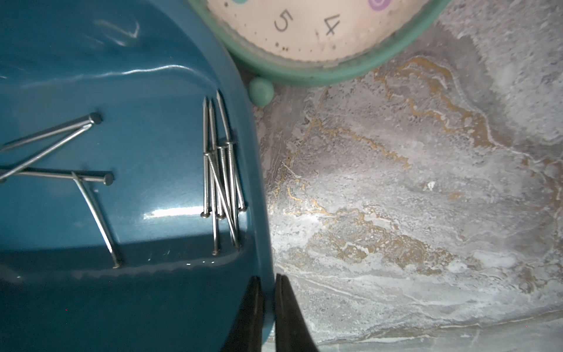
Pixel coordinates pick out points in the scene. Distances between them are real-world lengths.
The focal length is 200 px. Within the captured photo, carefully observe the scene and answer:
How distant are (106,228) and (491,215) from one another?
0.29 m

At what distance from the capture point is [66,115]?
12.6 centimetres

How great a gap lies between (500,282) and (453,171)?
0.12 m

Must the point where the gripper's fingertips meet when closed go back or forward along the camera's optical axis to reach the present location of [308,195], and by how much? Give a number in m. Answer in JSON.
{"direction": "forward", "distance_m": 0.050}

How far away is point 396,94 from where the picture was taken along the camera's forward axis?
0.407ft

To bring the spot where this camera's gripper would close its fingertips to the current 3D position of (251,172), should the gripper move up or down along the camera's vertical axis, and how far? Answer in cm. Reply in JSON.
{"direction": "up", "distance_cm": 5.2}

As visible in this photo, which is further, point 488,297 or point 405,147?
point 488,297

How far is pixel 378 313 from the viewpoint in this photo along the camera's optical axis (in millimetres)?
185

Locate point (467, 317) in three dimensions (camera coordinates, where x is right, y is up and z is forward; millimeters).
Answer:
(185, -127, 187)

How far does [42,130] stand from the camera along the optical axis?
0.13 metres

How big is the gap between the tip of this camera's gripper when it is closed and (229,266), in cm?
6.1

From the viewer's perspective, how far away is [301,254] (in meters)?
0.16

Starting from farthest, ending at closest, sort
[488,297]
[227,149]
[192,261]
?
[488,297]
[192,261]
[227,149]

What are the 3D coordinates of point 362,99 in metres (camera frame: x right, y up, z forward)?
(0.056, 0.044, 0.125)

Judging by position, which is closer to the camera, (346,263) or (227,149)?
(227,149)

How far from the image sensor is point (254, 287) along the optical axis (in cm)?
7.8

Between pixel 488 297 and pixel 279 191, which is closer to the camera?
pixel 279 191

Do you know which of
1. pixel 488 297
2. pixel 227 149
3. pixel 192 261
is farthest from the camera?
pixel 488 297

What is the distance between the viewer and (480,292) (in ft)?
0.58

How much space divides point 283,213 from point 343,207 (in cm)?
4.5

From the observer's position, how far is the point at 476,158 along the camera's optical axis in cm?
13.7

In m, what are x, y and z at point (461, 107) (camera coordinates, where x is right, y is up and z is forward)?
(0.121, 0.040, 0.127)

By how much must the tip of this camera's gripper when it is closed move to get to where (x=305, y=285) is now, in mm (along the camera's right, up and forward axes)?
(28, -40, 77)

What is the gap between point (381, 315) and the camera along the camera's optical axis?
0.18 meters

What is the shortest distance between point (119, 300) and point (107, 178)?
80mm

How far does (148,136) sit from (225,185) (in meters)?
0.06

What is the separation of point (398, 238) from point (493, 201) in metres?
0.07
